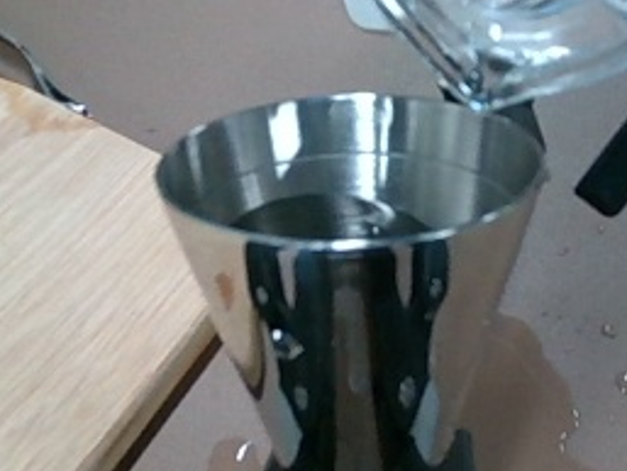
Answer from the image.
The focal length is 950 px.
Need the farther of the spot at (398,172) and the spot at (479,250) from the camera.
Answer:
The spot at (398,172)
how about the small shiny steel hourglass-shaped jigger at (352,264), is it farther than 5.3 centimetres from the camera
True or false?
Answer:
True
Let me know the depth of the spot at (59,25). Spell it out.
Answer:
Thirty centimetres
